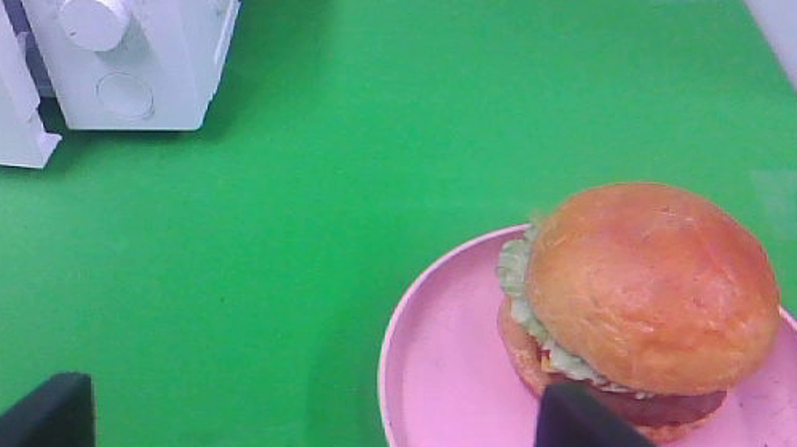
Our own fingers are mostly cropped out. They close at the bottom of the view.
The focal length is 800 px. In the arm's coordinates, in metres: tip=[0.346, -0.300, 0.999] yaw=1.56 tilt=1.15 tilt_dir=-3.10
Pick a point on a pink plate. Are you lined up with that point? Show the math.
Pink plate: at (449, 401)
Going straight down, the gripper lands: below the picture
Error right in the picture ≈ 0.042 m
Error up in the picture ≈ 0.153 m
Picture right, in the arm's axes = (cos(yaw), sin(yaw)) = (cos(1.56), sin(1.56)) = (0.011, 1.000)
Picture up, in the arm's axes = (-sin(yaw), cos(yaw)) = (-1.000, 0.011)
Move = error right × picture right + error up × picture up = 0.042 × (0.011, 1.000) + 0.153 × (-1.000, 0.011) = (-0.153, 0.044) m
Target = tip + move = (0.346, -0.300) + (-0.153, 0.044) = (0.193, -0.256) m
Length of the move = √((-0.153)² + 0.044²) = 0.159 m
Lined up (within 0.02 m)? 0.159 ≥ 0.02, so no
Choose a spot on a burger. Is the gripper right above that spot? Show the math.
Burger: at (641, 294)
Going straight down, the gripper lands: below the picture
Error right in the picture ≈ 0.116 m
Error up in the picture ≈ 0.145 m
Picture right, in the arm's axes = (cos(yaw), sin(yaw)) = (cos(1.56), sin(1.56)) = (0.011, 1.000)
Picture up, in the arm's axes = (-sin(yaw), cos(yaw)) = (-1.000, 0.011)
Move = error right × picture right + error up × picture up = 0.116 × (0.011, 1.000) + 0.145 × (-1.000, 0.011) = (-0.144, 0.118) m
Target = tip + move = (0.346, -0.300) + (-0.144, 0.118) = (0.202, -0.182) m
Length of the move = √((-0.144)² + 0.118²) = 0.186 m
Lined up (within 0.02 m)? 0.186 ≥ 0.02, so no
